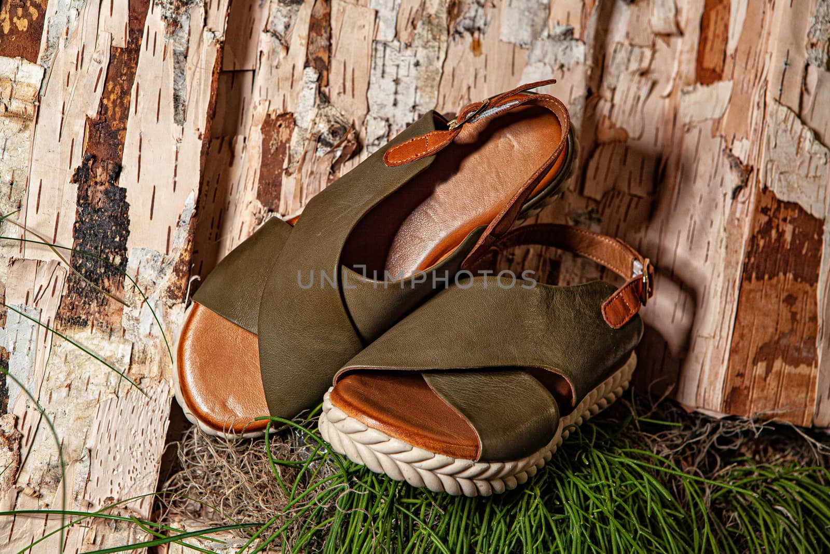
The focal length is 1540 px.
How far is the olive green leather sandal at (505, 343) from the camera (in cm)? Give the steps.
Endpoints: (375, 471), (641, 255)
Actual size ≈ 20.8 cm
Size in pixels = √((641 − 375)² + (471 − 255)²) = 343 px
Depth = focal length × actual size / size in pixels = 1540 × 20.8 / 343 = 93.4 cm
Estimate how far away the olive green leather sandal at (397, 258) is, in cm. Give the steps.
Endpoints: (183, 410), (554, 81)
Actual size ≈ 31.1 cm
Size in pixels = √((554 − 183)² + (410 − 81)²) = 496 px
Depth = focal length × actual size / size in pixels = 1540 × 31.1 / 496 = 96.6 cm
